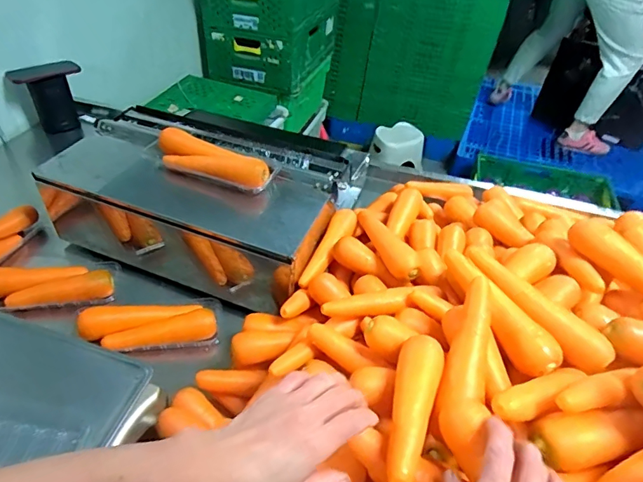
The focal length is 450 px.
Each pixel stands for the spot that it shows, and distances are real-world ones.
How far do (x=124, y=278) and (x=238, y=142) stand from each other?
33.0 cm

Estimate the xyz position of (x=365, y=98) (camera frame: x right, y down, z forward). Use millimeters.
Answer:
(257, -863, 2736)

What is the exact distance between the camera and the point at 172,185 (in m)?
0.76

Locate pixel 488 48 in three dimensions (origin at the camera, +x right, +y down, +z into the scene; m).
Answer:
(0.863, -1.002, 2.402)

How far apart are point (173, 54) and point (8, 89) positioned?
32.02 inches

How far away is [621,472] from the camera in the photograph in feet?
1.25

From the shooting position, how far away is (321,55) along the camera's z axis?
2.37 metres

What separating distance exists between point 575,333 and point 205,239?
0.48 meters

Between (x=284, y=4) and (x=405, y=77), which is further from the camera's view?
(x=405, y=77)

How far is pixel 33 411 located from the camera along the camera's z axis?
0.49 metres

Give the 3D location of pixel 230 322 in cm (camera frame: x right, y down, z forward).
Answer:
(-15.5, 13.7, 74.3)

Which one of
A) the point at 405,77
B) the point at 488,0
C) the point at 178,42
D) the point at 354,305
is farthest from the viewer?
the point at 405,77

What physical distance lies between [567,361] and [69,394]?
22.45 inches

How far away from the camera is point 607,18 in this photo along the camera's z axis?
234.7cm

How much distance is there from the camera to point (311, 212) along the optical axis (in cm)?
70.7

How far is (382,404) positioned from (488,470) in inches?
5.37

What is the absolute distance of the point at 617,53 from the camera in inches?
94.06

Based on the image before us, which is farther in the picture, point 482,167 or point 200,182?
point 482,167

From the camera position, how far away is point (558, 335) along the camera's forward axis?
20.52 inches

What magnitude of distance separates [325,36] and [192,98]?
0.92 metres

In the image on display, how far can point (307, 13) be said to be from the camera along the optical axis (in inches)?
72.99

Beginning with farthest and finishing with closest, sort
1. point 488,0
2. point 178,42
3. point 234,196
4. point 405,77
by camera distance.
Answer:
point 405,77, point 488,0, point 178,42, point 234,196
